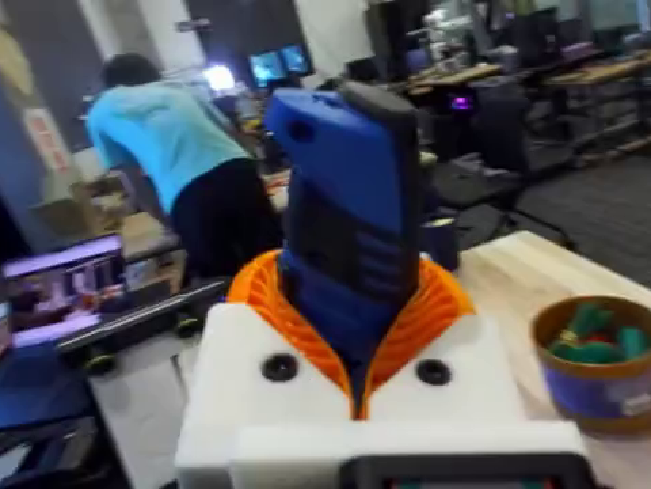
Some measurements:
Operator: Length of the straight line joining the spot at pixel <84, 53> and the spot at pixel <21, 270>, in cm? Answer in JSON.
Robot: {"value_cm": 343.2}
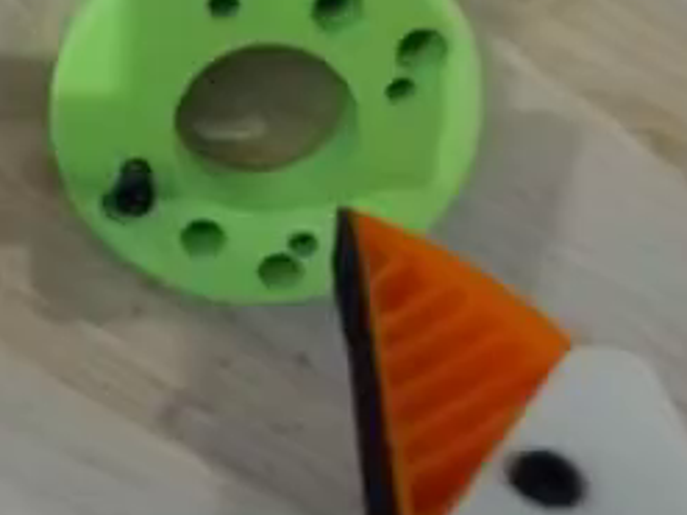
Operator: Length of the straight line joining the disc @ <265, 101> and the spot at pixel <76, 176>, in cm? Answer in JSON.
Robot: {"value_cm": 4.5}
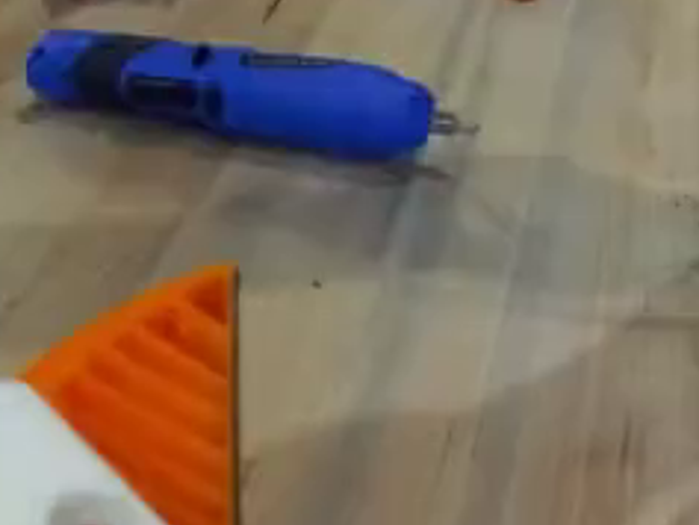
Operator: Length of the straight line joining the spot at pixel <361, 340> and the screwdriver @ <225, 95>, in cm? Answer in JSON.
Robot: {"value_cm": 15.5}
